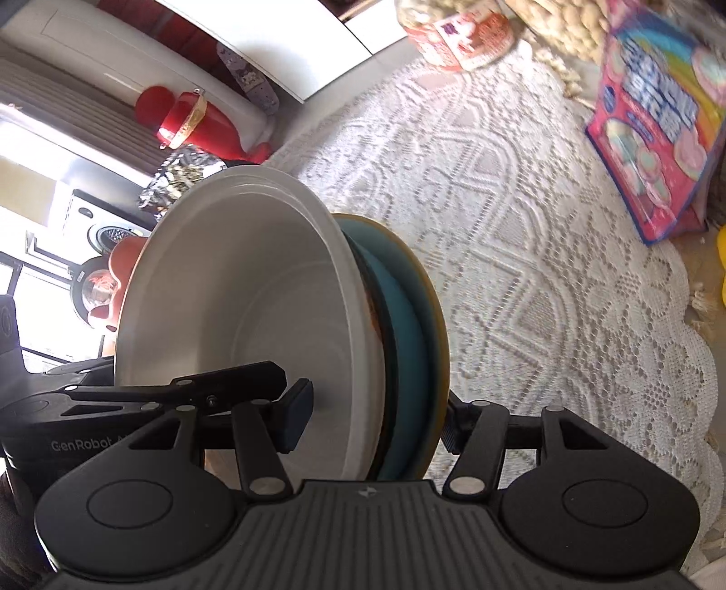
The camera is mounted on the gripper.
How much distance separates the camera from the surface at (438, 250)? Answer: 27.5 cm.
Estimate how far from the lens the surface at (211, 361) is. Answer: 15.2 cm.
camera-to-surface at (641, 288) minus camera-to-surface at (271, 198)? Answer: 4.8 cm.
Depth of the surface at (414, 199) from the viewer? Answer: 30.7 cm.
Between the surface at (641, 288) and the surface at (414, 199), how far is it? Answer: 21.4 cm.
The surface at (345, 22) is how far from the camera? Answer: 109.2 cm.
